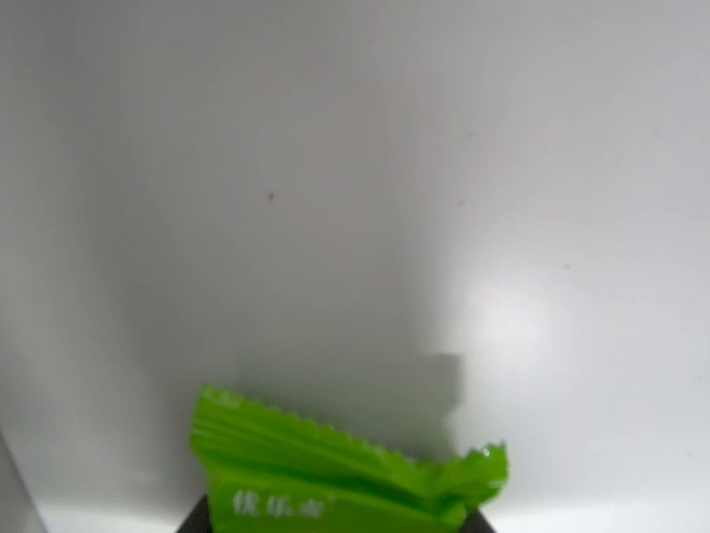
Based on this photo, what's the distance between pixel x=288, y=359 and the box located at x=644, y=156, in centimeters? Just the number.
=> 6.0
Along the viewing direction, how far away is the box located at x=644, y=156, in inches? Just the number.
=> 2.6
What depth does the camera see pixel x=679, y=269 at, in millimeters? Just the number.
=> 75
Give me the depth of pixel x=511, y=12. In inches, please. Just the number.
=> 2.2
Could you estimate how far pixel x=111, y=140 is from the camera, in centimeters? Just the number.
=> 5.8
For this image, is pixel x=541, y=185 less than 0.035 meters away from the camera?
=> No.
